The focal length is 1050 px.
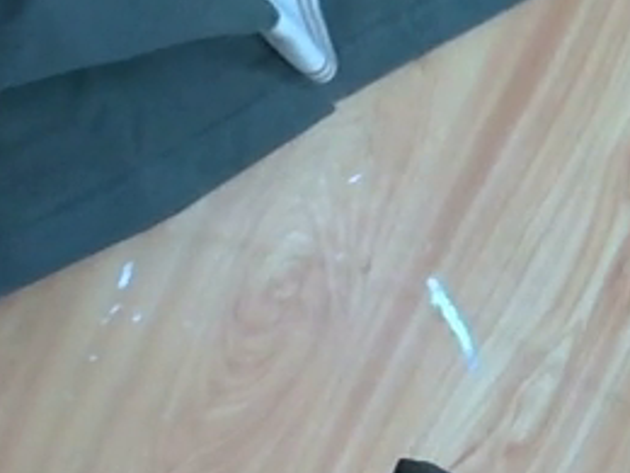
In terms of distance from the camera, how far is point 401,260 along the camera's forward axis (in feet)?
1.135

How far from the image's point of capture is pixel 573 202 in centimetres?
36.7

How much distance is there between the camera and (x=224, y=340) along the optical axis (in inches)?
12.78

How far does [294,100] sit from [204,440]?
0.345 feet

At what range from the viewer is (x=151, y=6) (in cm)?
27.1

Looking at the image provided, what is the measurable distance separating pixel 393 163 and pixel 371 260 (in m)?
0.032

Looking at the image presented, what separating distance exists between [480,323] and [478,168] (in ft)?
0.163

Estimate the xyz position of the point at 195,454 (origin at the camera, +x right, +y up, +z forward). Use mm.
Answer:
(-37, -67, 318)

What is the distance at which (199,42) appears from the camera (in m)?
0.309

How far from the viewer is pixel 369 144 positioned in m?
0.347

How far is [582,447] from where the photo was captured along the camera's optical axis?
1.180 feet

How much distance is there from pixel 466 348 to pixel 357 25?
0.353 feet

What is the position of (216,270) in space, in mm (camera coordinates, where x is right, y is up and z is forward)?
(-31, -11, 326)

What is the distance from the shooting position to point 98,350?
311 mm

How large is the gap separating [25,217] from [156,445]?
80 millimetres

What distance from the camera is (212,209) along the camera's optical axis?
0.327 meters

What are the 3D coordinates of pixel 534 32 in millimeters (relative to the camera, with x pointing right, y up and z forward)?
(68, 64, 369)

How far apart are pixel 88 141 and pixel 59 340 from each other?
60 mm
